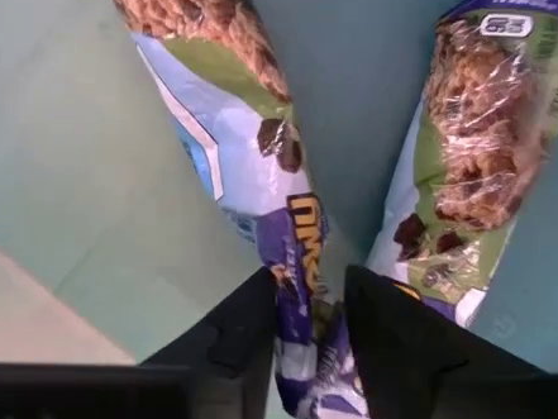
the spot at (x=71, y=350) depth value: 12.5 cm.
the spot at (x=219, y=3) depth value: 8.3 cm.
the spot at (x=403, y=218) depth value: 10.7 cm.
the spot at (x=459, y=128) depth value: 10.3 cm.
